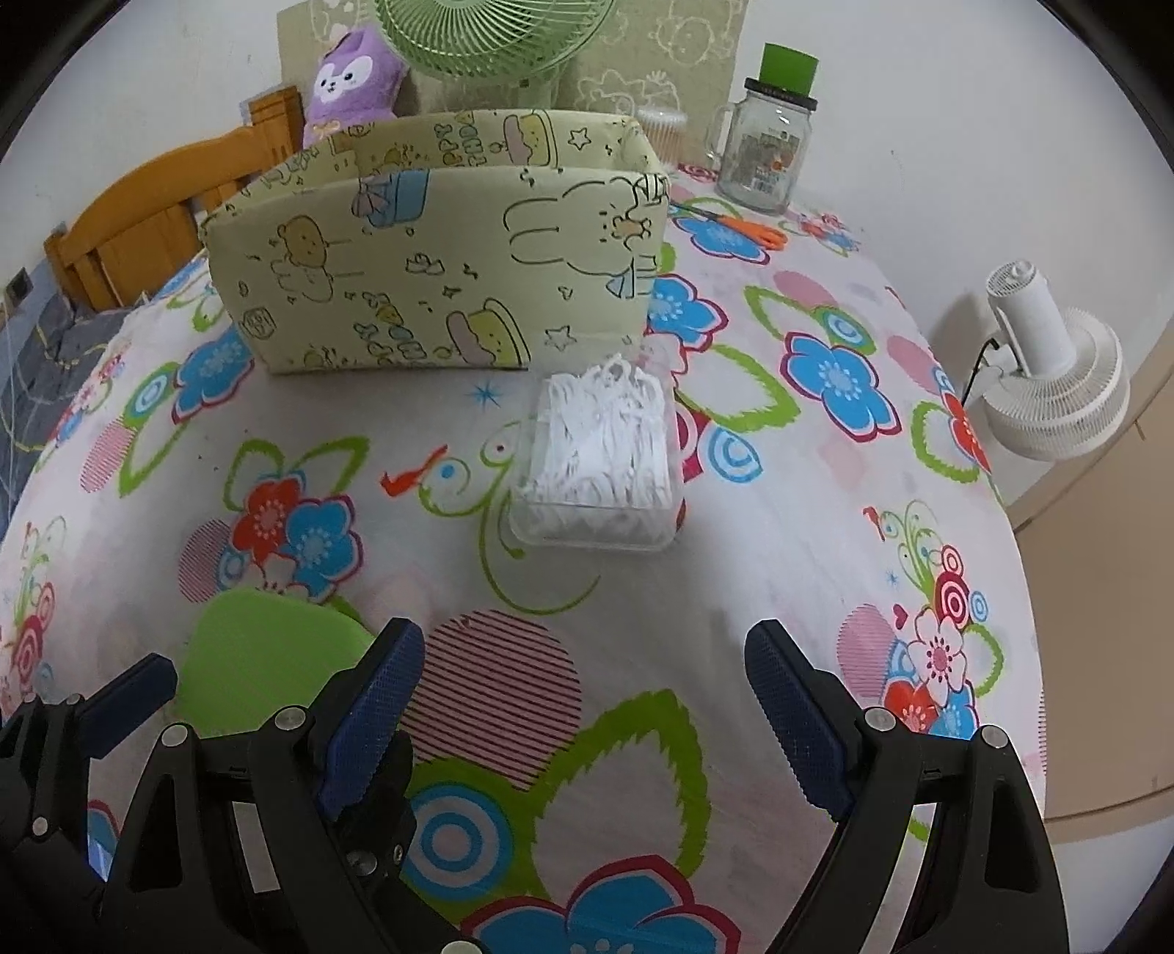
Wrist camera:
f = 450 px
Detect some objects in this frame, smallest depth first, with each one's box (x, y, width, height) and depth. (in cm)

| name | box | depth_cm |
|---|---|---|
| cartoon print storage box | [203, 110, 465, 263] | 13.6 |
| clear plastic container | [508, 368, 176, 184] | 14.7 |
| white cotton swab container | [508, 367, 176, 185] | 14.9 |
| orange scissors | [670, 202, 118, 50] | 31.9 |
| white cotton swab container | [636, 106, 52, 69] | 34.6 |

